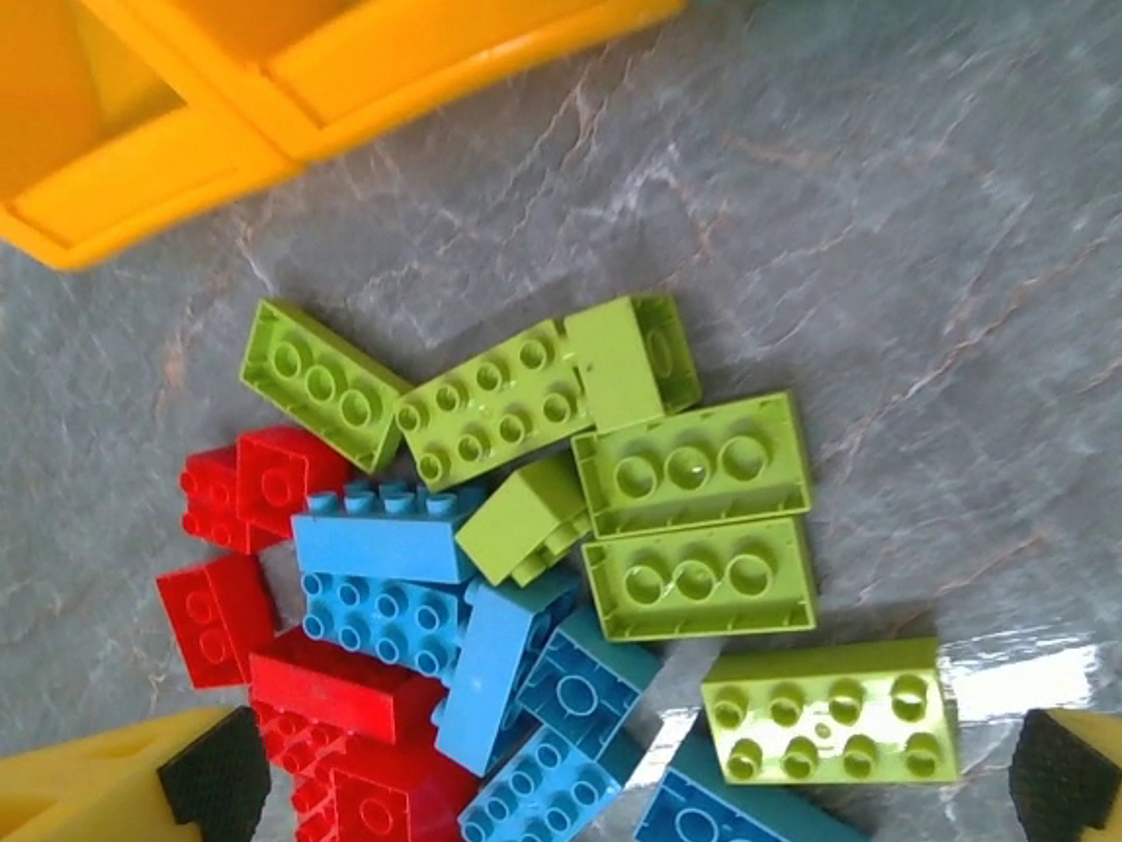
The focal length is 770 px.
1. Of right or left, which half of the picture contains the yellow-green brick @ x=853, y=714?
right
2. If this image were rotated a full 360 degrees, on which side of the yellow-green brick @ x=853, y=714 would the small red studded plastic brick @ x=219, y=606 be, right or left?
left
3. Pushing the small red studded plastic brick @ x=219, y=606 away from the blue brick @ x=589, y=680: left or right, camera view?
left
